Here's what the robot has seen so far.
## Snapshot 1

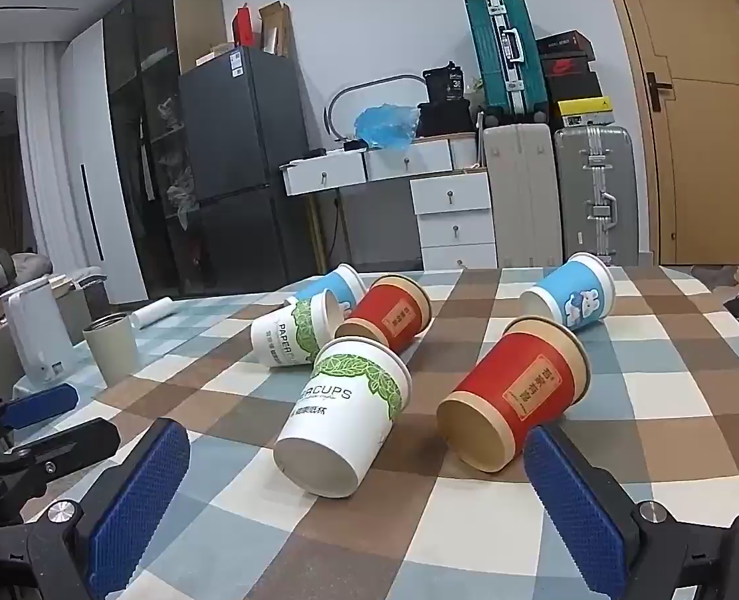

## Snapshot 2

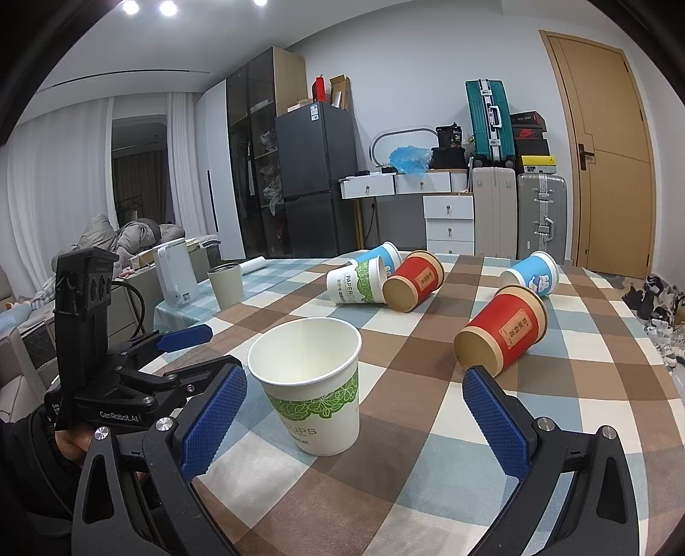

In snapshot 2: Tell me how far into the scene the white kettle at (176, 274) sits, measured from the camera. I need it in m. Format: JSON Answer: {"answer_m": 0.76}
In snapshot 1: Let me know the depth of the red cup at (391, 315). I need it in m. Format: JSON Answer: {"answer_m": 0.38}
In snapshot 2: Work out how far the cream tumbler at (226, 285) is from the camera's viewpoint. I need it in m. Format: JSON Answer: {"answer_m": 0.60}
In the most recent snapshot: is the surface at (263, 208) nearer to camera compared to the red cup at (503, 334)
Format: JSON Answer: {"answer": false}
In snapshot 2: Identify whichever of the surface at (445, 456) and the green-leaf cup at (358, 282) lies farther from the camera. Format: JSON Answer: {"answer": "green-leaf cup at (358, 282)"}
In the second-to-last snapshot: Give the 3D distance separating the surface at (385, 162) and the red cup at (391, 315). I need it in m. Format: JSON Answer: {"answer_m": 2.14}
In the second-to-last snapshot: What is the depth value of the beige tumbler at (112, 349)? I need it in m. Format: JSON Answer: {"answer_m": 0.56}
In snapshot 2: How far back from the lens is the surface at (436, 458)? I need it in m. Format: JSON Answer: {"answer_m": 0.15}
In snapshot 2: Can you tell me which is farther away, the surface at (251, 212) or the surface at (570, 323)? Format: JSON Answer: {"answer": "surface at (251, 212)"}
